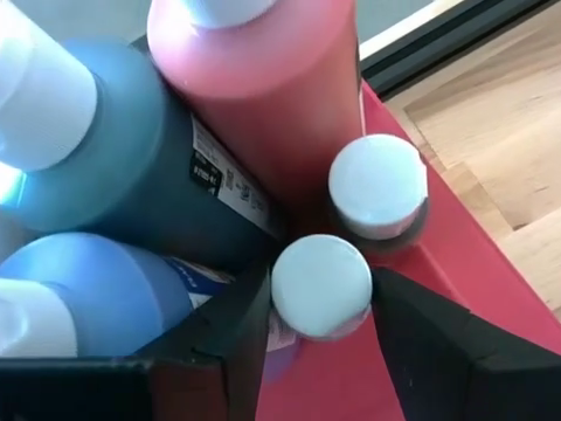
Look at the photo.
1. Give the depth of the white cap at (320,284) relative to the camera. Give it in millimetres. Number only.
100
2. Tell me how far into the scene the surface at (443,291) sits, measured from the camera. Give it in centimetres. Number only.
18.2
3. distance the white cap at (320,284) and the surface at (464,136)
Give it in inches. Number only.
5.8
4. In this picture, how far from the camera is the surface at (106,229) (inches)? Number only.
3.4
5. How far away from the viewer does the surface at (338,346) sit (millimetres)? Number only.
187
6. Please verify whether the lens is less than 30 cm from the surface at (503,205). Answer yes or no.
yes
